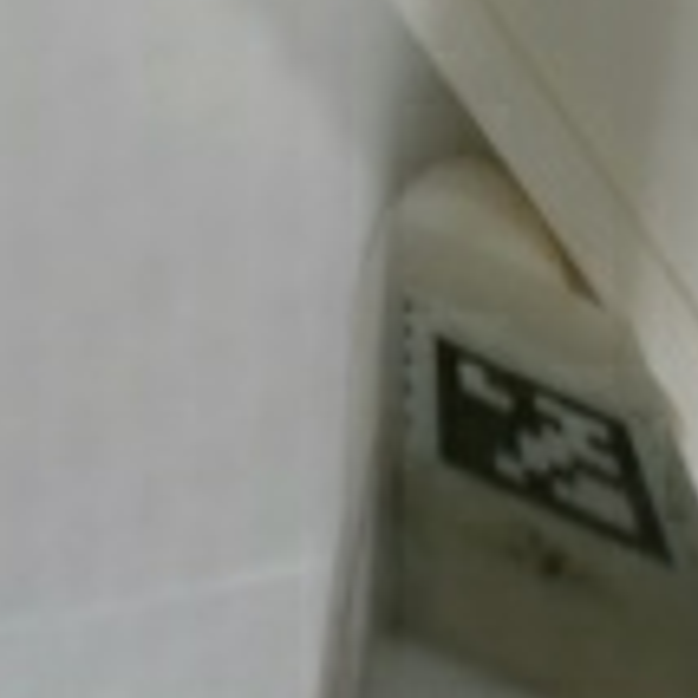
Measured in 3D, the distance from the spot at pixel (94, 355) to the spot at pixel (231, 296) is 21 mm.
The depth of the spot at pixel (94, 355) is 160 mm.
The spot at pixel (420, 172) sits 152 mm from the camera.
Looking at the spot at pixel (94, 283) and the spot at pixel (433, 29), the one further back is the spot at pixel (94, 283).
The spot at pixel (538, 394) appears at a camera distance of 101 mm.
